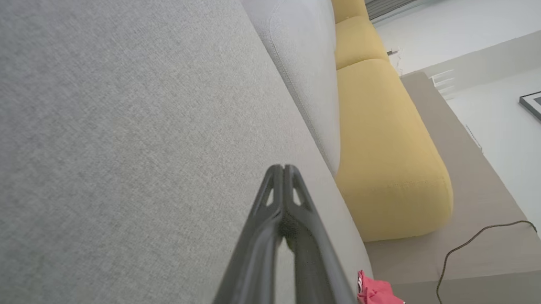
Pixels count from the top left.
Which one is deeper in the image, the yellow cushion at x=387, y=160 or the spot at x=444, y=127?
spot at x=444, y=127
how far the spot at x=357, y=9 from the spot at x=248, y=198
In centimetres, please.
286.0
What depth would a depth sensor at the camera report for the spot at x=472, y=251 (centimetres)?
80.2
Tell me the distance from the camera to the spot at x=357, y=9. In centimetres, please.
251.4
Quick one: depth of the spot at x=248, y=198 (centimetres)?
24.3
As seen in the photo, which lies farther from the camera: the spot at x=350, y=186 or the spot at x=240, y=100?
spot at x=350, y=186
